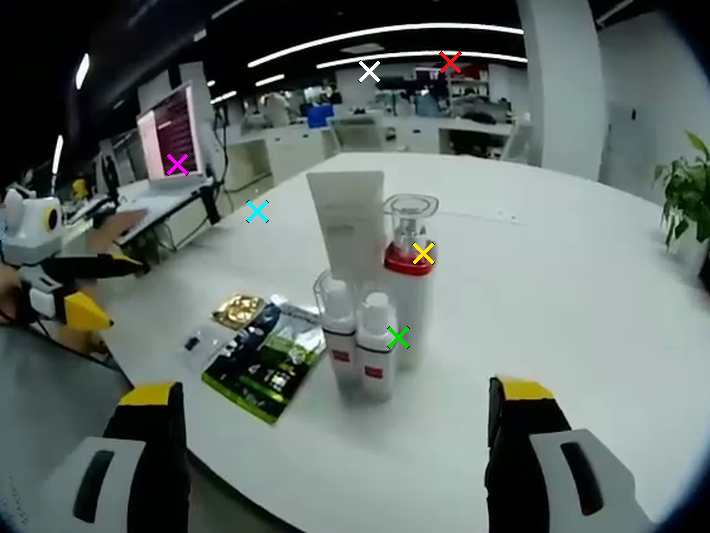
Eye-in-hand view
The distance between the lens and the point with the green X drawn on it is 235 millimetres.
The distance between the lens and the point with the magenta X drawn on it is 533 millimetres.
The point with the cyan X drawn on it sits 687 millimetres from the camera.
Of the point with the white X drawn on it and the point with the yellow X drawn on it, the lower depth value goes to the point with the yellow X drawn on it.
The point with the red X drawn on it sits 3948 millimetres from the camera.
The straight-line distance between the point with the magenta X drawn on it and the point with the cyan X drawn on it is 259 millimetres.
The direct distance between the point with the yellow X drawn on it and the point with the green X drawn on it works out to 85 millimetres.
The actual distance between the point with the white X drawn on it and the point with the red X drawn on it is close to 1693 millimetres.
